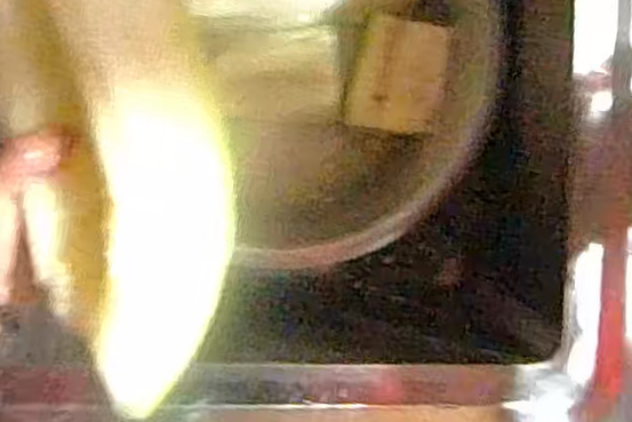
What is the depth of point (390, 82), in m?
0.697
